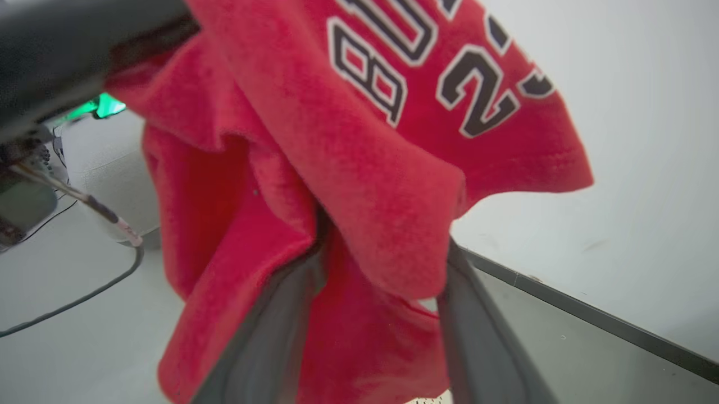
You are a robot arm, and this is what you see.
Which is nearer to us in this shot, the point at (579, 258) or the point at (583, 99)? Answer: the point at (583, 99)
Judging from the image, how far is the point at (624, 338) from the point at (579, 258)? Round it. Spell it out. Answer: seventeen centimetres
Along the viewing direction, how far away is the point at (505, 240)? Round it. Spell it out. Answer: fifty-six centimetres
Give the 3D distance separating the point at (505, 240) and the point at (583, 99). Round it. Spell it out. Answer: twenty-nine centimetres
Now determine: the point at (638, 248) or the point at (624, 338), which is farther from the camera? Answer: the point at (624, 338)
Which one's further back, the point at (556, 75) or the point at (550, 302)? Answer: the point at (550, 302)
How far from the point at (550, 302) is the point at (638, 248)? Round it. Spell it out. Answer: twenty-one centimetres
